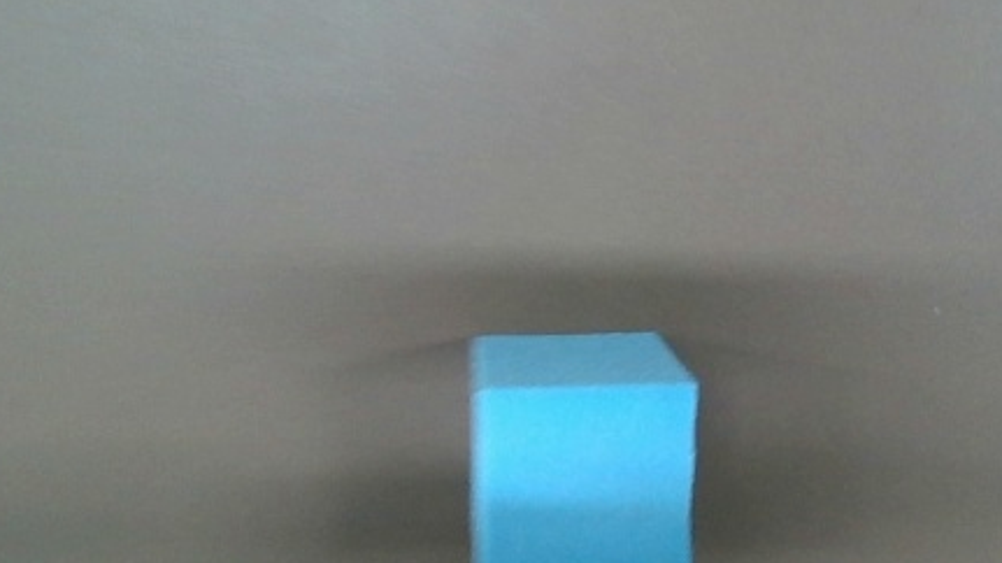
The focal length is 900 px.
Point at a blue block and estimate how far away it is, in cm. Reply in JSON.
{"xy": [582, 419], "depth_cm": 19.6}
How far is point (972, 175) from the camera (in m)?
0.275
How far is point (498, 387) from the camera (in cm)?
19.6
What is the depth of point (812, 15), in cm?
26.2
